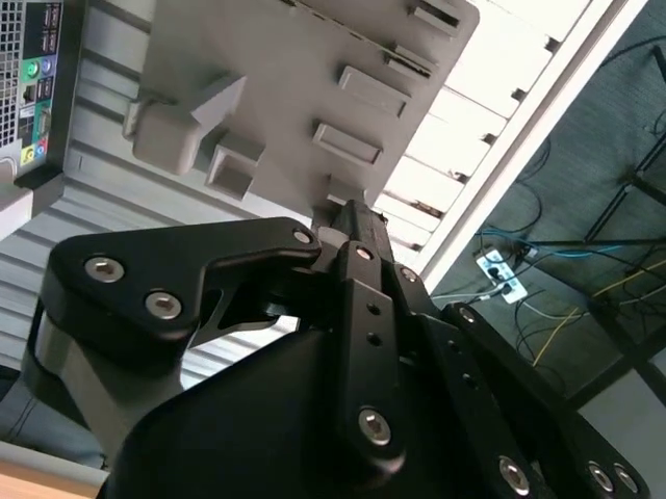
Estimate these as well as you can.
I need to know: is point <642, 112> nearer the camera than point <21, 341> is? Yes or no?
No.
Which is nearer to the camera, would you say: point <100, 108> or point <338, 284>?
Point <338, 284>.
What depth does the camera see point <664, 411> at?
138 centimetres.
